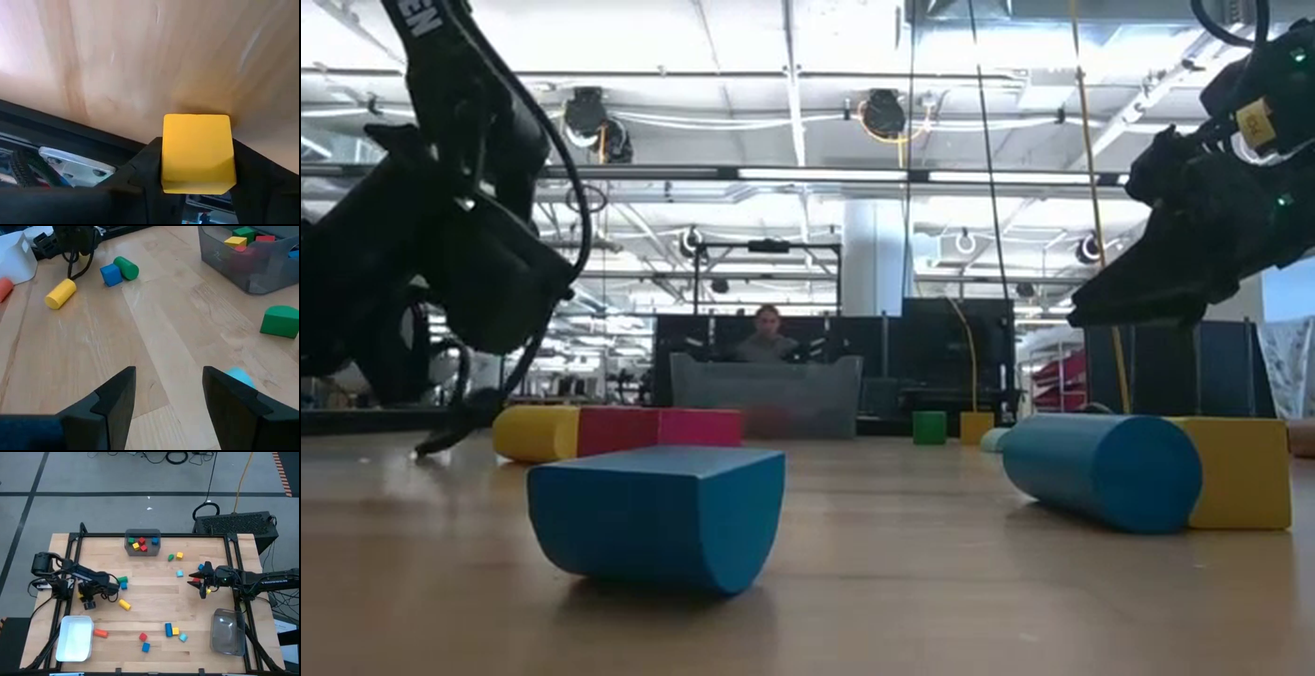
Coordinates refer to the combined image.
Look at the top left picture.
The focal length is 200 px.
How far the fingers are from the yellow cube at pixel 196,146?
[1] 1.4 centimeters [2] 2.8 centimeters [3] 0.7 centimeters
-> [2]
